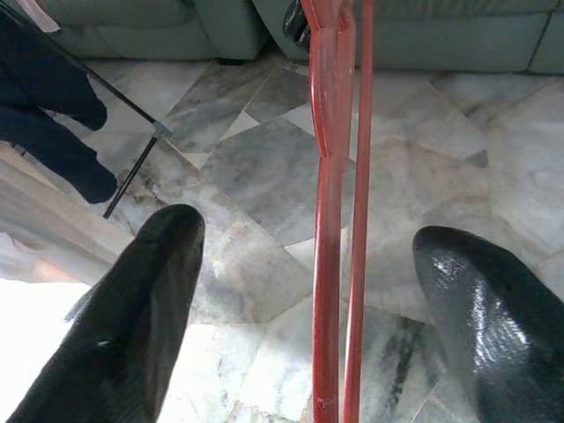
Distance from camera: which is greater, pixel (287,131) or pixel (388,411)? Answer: Ranking pixel (287,131) and pixel (388,411) by depth, the farther comes out as pixel (287,131).
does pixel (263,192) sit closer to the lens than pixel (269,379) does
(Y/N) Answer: N.
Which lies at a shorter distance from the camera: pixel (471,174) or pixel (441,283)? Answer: Weighing pixel (471,174) against pixel (441,283) for camera distance, the nearer is pixel (441,283).
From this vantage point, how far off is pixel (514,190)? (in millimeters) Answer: From the lens, pixel (514,190) is about 826 millimeters away.
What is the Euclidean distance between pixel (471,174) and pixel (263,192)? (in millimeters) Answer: Pixel (263,192) lies at a distance from pixel (471,174) of about 545 millimeters.
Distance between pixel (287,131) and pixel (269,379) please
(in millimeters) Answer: The straight-line distance between pixel (287,131) and pixel (269,379) is 703 millimeters.
